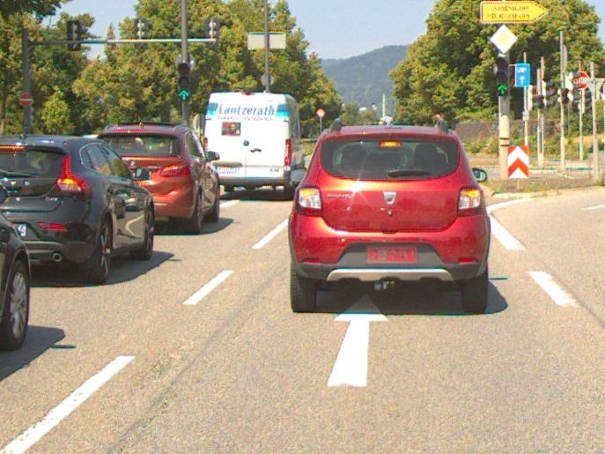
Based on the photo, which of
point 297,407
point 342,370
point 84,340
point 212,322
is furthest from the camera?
point 212,322

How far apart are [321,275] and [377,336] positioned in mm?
1183

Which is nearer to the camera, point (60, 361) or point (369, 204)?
point (60, 361)

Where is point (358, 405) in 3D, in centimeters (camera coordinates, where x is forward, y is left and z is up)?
(805, -32, -95)

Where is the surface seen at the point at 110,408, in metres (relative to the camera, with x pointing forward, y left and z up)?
(8.08, 1.06, -0.95)

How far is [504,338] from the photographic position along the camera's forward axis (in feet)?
35.1

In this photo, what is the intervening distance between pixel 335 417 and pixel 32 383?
210 centimetres

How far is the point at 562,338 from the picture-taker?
10386mm

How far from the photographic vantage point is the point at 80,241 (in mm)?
13918

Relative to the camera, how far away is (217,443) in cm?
727

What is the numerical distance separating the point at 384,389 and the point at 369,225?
133 inches

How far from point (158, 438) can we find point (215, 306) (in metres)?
5.31

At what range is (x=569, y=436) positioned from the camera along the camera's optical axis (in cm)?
728

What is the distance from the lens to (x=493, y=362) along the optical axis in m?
9.42

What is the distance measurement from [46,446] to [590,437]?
8.84ft

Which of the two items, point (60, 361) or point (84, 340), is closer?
point (60, 361)

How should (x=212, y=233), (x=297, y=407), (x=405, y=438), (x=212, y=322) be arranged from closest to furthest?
(x=405, y=438)
(x=297, y=407)
(x=212, y=322)
(x=212, y=233)

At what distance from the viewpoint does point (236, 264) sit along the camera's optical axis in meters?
16.5

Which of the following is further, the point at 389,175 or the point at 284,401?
the point at 389,175

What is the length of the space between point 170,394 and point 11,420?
1007 mm

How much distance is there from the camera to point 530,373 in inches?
356

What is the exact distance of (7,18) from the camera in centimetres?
6571

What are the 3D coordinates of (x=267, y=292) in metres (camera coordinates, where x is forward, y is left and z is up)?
(13.84, 0.33, -0.60)
